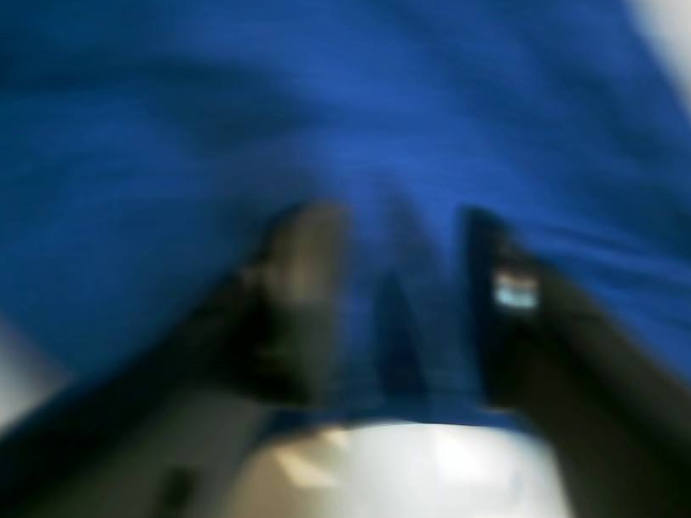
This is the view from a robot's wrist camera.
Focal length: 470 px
Question: Straight-line distance, the surface at (130, 97) to the t-shirt seen at (275, 124)?
a: 8.0 centimetres b: 4.4 centimetres
Answer: b

Question: How far is the t-shirt seen at (275, 124) from me, looking through this camera?
a: 15.4 centimetres b: 21.6 centimetres c: 30.5 centimetres
Answer: a

Question: What is the depth value of the surface at (391, 118)?
a: 15.5 centimetres b: 25.3 centimetres
Answer: a

